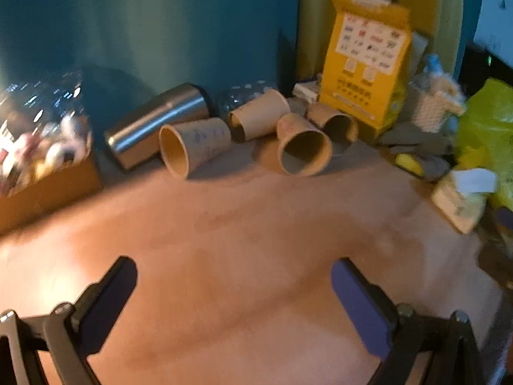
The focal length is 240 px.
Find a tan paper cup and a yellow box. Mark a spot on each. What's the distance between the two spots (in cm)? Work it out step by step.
Tan paper cup: pixel (185, 144), depth ≈ 27.1 cm
Yellow box: pixel (363, 75), depth ≈ 31.0 cm
Gap in the image plane ≈ 30.9 cm
Depth gap = 31.0 - 27.1 = 3.9 cm
Total distance = sqrt(gap in the image plane^2 + depth gap^2) = sqrt(30.9^2 + 3.9^2) = 31.1 cm
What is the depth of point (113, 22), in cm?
24.7
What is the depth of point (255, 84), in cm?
39.4
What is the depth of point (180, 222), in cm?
26.8
